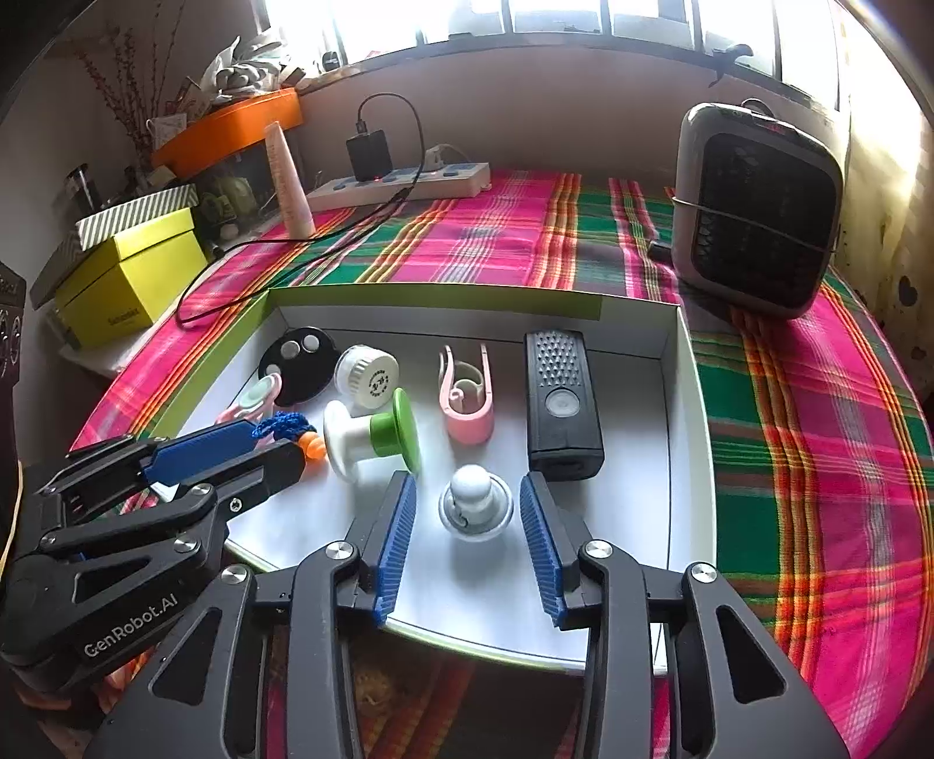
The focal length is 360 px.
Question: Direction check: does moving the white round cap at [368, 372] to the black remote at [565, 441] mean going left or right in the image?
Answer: Right.

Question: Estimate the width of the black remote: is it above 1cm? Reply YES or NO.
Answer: YES.

